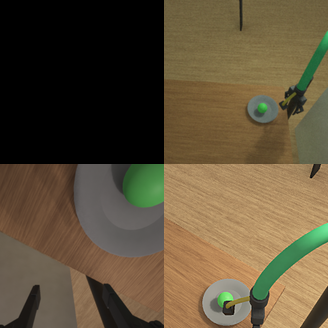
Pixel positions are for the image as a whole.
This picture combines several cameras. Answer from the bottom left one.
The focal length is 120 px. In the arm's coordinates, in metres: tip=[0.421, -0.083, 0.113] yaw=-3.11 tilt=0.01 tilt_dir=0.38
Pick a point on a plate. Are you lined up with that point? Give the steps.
Plate: pixel (113, 209)
Where the gripper would land: (67, 258)
Offset right in the image ≈ 0.077 m
Offset up in the image ≈ 0.091 m
Image right, in the arm's axes = (cos(yaw), sin(yaw)) = (cos(-3.11), sin(-3.11)) = (-1.000, -0.032)
Image up, in the arm's axes = (-sin(yaw), cos(yaw)) = (0.032, -1.000)
Move = offset right × image right + offset up × image up = 0.077 × (-1.000, -0.032) + 0.091 × (0.032, -1.000) = (-0.074, -0.093) m
Goal = tip + move = (0.421, -0.083) + (-0.074, -0.093) = (0.347, -0.176) m
Length of the move = √((-0.074)² + (-0.093)²) = 0.119 m
Lined up (within 0.02 m)? 0.119 ≥ 0.02, so no
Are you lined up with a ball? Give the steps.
Ball: pixel (148, 180)
Where the gripper would land: (67, 258)
Offset right in the image ≈ 0.091 m
Offset up in the image ≈ 0.121 m
Image right, in the arm's axes = (cos(yaw), sin(yaw)) = (cos(-3.11), sin(-3.11)) = (-1.000, -0.032)
Image up, in the arm's axes = (-sin(yaw), cos(yaw)) = (0.032, -1.000)
Move = offset right × image right + offset up × image up = 0.091 × (-1.000, -0.032) + 0.121 × (0.032, -1.000) = (-0.087, -0.124) m
Goal = tip + move = (0.421, -0.083) + (-0.087, -0.124) = (0.334, -0.207) m
Length of the move = √((-0.087)² + (-0.124)²) = 0.151 m
Lined up (within 0.02 m)? 0.151 ≥ 0.02, so no
